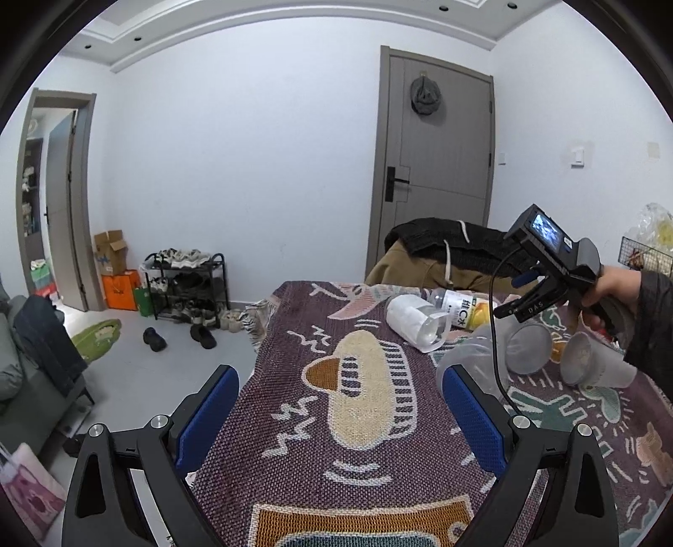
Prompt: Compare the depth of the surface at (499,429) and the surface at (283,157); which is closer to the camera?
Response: The surface at (499,429)

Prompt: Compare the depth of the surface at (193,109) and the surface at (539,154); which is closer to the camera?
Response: The surface at (539,154)

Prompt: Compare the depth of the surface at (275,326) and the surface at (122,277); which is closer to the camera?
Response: The surface at (275,326)

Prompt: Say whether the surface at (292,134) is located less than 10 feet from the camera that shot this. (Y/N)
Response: Y

